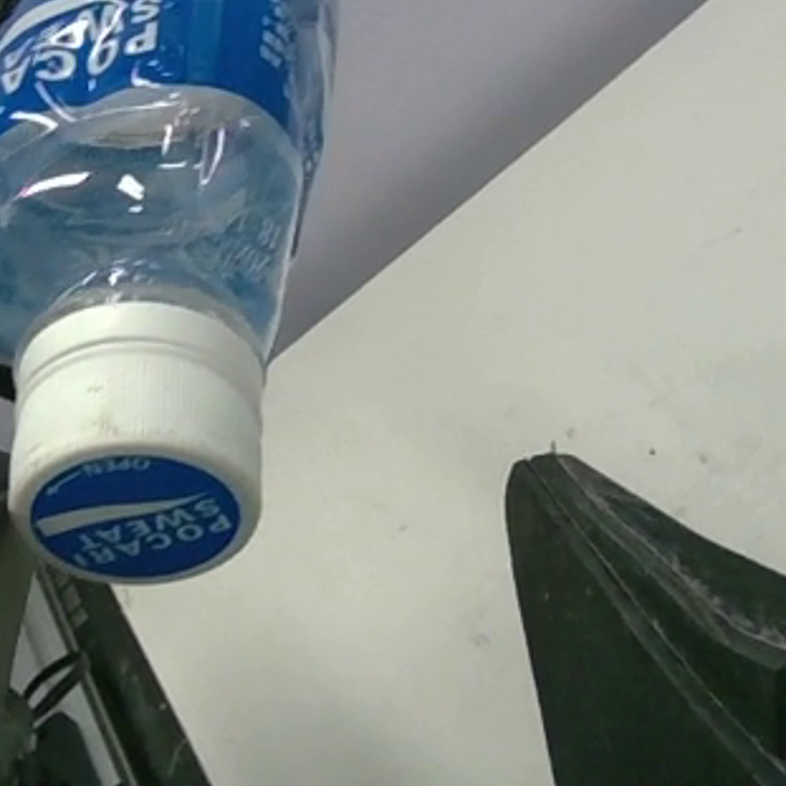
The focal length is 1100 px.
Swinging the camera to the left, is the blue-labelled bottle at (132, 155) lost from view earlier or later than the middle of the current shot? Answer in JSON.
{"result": "later"}
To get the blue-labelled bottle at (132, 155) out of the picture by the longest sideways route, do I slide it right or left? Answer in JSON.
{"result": "right"}
